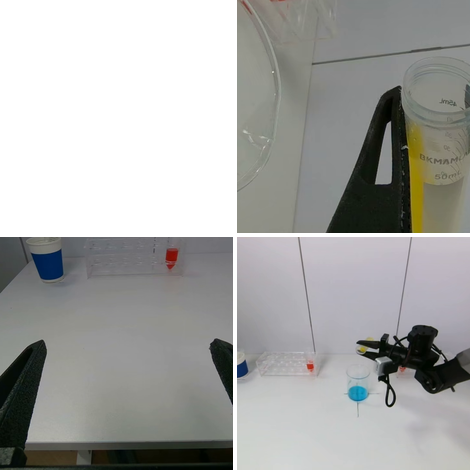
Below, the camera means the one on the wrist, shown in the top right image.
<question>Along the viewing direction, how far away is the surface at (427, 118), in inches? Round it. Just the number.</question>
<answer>4</answer>
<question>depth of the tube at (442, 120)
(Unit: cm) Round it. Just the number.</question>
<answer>10</answer>
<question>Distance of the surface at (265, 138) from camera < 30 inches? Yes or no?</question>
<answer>yes</answer>
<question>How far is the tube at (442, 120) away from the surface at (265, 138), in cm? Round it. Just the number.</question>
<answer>25</answer>
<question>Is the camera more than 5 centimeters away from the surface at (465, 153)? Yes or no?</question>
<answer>yes</answer>
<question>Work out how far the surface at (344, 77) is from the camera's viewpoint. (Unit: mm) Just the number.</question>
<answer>425</answer>
